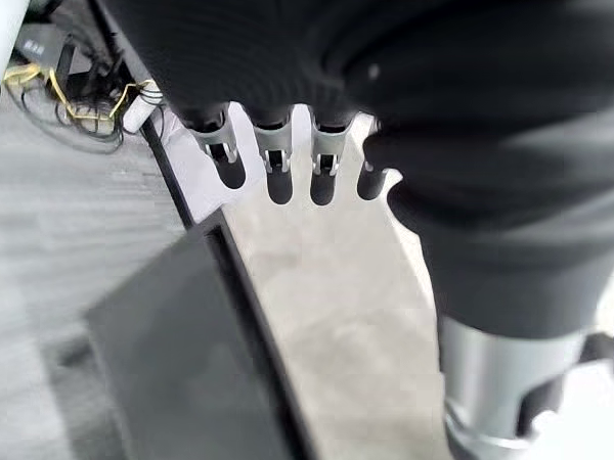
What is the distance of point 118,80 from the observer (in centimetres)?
95.5

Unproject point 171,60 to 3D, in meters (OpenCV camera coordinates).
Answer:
(-0.030, -0.037, 0.071)

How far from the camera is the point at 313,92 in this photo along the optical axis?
7.4 centimetres

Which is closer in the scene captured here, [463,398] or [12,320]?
[463,398]

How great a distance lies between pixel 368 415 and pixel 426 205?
28.5 centimetres

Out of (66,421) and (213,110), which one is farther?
(66,421)

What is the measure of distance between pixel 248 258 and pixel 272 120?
24.9 centimetres

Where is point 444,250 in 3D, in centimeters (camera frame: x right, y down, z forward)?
(3.0, 0.5, 6.8)

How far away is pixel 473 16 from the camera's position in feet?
0.138

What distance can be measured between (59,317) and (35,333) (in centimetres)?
5.2

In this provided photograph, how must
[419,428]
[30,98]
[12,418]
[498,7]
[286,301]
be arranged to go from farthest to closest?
[30,98], [12,418], [286,301], [419,428], [498,7]

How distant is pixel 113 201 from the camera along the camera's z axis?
0.865m

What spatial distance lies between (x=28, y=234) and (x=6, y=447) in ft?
1.339

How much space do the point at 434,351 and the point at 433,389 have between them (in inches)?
1.33

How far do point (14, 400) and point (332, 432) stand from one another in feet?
1.941

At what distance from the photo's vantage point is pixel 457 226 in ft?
0.198

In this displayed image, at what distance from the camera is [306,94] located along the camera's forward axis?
0.247 feet

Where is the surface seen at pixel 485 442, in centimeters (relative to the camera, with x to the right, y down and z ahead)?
(4.8, 5.7, 8.1)

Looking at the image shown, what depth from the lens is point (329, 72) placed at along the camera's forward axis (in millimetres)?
63

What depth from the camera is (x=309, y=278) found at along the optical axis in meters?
0.310

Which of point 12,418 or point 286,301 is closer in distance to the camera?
point 286,301

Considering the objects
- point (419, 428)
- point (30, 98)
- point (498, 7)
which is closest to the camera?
point (498, 7)

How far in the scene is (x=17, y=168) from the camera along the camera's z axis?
2.371 ft
